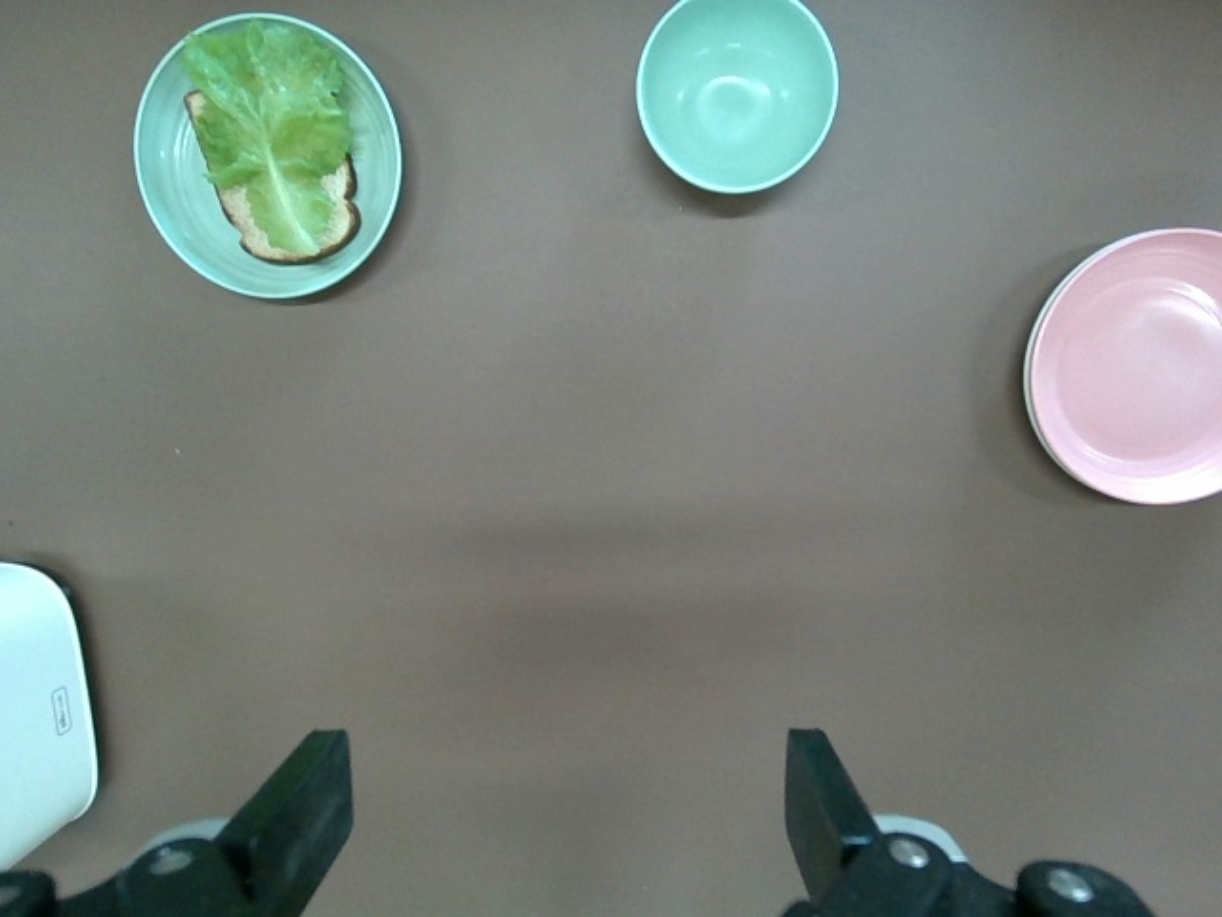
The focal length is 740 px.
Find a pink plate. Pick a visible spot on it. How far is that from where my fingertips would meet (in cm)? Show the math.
Where the fingertips would meet: at (570, 746), depth ≈ 16.4 cm
Pink plate: at (1127, 339), depth ≈ 54.7 cm
Ahead = object depth - fingertip depth = 54.7 - 16.4 = 38.3 cm
Right of the fingertips ≈ 39.1 cm
Down from the fingertips ≈ -15.7 cm
Total distance = √(ahead² + right² + down²) = √(38.3² + 39.1² + (-15.7)²) = 56.9 cm
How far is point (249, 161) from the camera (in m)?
0.53
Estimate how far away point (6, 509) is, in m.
0.61
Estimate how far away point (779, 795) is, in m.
0.62
